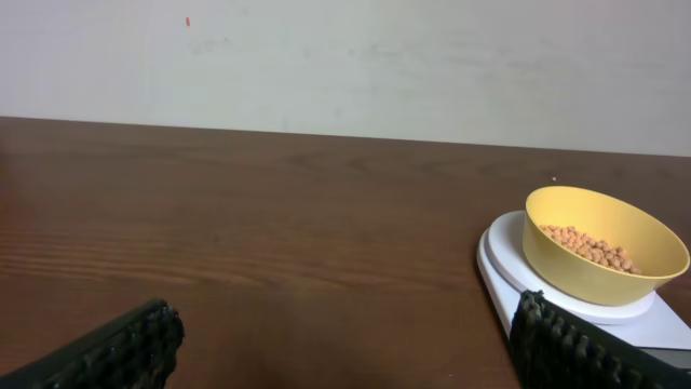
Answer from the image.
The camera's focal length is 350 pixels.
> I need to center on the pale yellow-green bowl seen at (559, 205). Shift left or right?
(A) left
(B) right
(B) right
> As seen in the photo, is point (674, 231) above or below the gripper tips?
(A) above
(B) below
(A) above
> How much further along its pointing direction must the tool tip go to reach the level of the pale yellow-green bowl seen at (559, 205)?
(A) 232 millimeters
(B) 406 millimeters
(A) 232 millimeters
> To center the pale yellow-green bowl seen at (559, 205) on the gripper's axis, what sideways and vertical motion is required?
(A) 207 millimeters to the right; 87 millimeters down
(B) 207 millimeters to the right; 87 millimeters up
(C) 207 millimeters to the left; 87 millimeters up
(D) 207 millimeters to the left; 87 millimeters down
(A) 207 millimeters to the right; 87 millimeters down
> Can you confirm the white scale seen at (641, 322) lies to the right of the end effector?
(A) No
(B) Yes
(B) Yes
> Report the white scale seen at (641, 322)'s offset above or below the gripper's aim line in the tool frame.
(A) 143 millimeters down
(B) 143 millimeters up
(A) 143 millimeters down
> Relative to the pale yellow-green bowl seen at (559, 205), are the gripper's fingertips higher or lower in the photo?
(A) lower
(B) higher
(A) lower
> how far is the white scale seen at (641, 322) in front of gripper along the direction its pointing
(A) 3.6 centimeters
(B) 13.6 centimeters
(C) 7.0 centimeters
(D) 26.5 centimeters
(B) 13.6 centimeters
